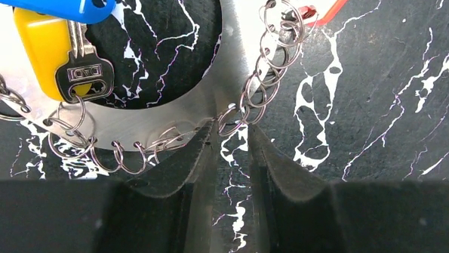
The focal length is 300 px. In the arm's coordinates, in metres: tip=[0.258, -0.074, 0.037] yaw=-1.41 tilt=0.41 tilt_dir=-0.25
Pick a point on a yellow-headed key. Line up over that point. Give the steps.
Yellow-headed key: at (44, 34)
Spot straight below the gripper: (228, 117)
Offset right in the picture ≈ -0.078 m
Offset up in the picture ≈ 0.050 m
Picture right, in the arm's axes = (cos(yaw), sin(yaw)) = (cos(-1.41), sin(-1.41)) = (0.160, -0.987)
Picture up, in the arm's axes = (-sin(yaw), cos(yaw)) = (0.987, 0.160)
Move = offset right × picture right + offset up × picture up = -0.078 × (0.160, -0.987) + 0.050 × (0.987, 0.160) = (0.037, 0.085) m
Target = tip + move = (0.258, -0.074) + (0.037, 0.085) = (0.295, 0.011) m
Length of the move = √(0.037² + 0.085²) = 0.093 m
Lined up before the move (within 0.02 m)? 0.093 ≥ 0.02, so no
